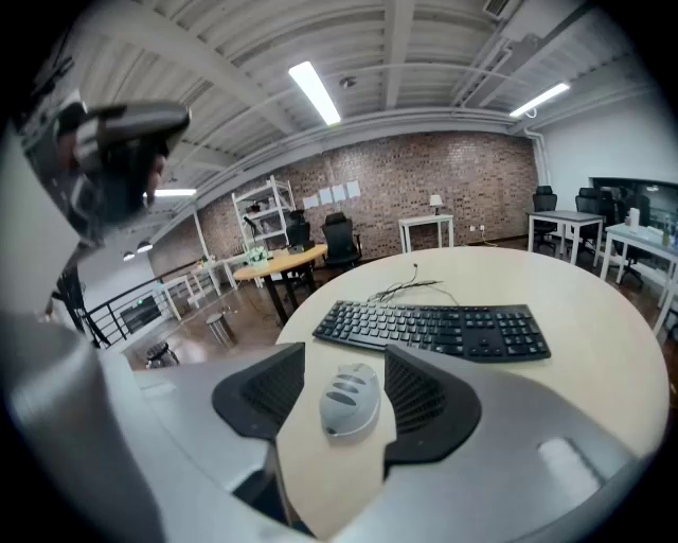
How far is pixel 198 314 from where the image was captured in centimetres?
271.3

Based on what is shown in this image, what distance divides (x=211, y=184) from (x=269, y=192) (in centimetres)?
186.7

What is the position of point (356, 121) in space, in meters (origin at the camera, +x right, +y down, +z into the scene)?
(0.264, -2.528, 2.144)

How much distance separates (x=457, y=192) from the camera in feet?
8.395

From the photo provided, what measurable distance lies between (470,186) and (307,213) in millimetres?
3441

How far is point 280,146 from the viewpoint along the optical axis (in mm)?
2539

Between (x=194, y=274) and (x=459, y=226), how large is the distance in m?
6.673

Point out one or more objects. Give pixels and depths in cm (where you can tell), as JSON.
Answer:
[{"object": "mouse", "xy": [348, 401]}, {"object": "keyboard", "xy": [433, 327], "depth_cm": 26.4}]

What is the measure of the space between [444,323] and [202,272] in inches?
209.98

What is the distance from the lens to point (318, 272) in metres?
3.364

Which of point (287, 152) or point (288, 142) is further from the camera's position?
point (287, 152)

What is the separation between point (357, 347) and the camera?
0.960 feet

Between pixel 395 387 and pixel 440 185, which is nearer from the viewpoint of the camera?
pixel 395 387

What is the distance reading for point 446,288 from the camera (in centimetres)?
41.4

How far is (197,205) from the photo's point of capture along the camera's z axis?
3.794m

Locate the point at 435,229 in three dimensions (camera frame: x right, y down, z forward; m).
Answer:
(1.881, -0.790, 2.850)

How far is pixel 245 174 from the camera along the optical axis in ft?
10.574

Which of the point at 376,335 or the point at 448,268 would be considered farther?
the point at 448,268
